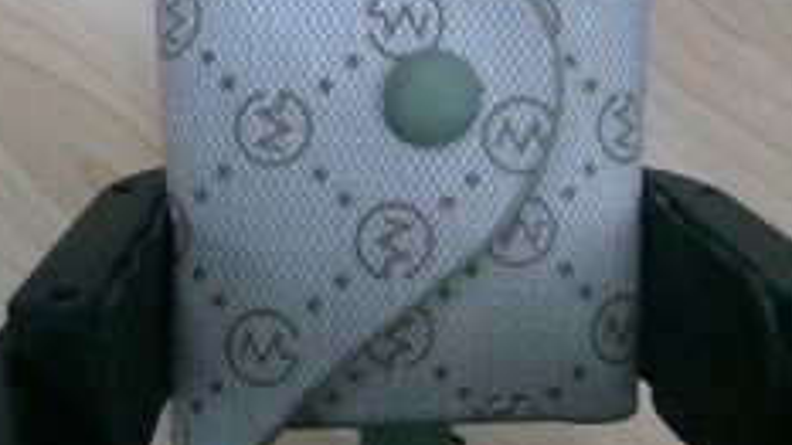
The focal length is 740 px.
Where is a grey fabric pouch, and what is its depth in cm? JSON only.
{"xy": [406, 103], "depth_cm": 8.1}
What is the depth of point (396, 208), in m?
0.083
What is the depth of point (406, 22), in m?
0.081
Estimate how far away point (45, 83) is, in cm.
16.4
